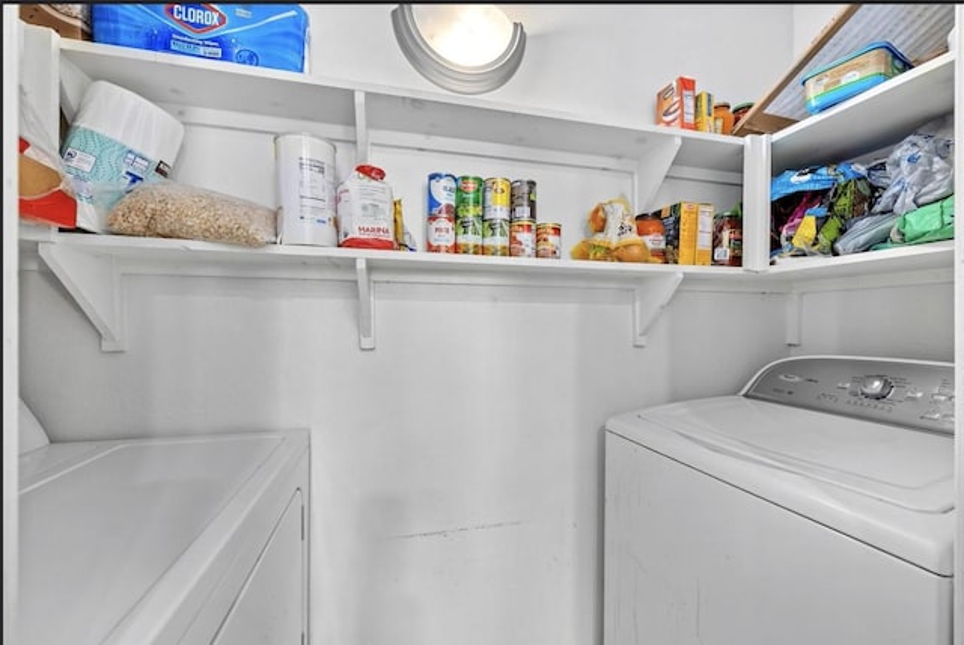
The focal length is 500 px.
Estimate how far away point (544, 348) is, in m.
1.602
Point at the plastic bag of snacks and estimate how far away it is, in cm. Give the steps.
Pixel: (192, 214)
Opposite edges: (113, 207), (276, 225)
Apparent size = √((276 - 113)² + (225 - 207)²) = 164 px
Actual size ≈ 36.5 cm
Distance from the camera = focal length · actual size / apparent size = 500 · 36.5 / 164 = 111.3 cm
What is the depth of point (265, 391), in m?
1.399
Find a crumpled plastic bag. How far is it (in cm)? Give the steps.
Pixel: (919, 169)
Opposite edges: (893, 211), (952, 118)
Apparent size = √((952 - 893)² + (211 - 118)²) = 110 px
Actual size ≈ 26.3 cm
Distance from the camera = focal length · actual size / apparent size = 500 · 26.3 / 110 = 119.5 cm
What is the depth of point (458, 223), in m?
1.376
